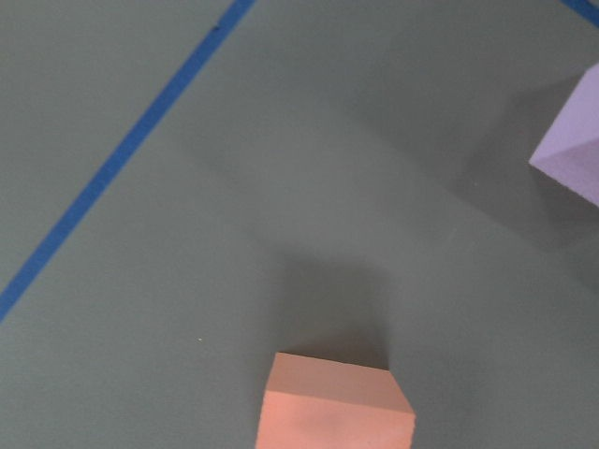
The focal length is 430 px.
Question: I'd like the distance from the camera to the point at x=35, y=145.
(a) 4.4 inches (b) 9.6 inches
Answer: (b) 9.6 inches

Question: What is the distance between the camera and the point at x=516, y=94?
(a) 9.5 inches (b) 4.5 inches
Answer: (a) 9.5 inches

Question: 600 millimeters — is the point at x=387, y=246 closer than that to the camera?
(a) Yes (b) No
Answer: (a) Yes

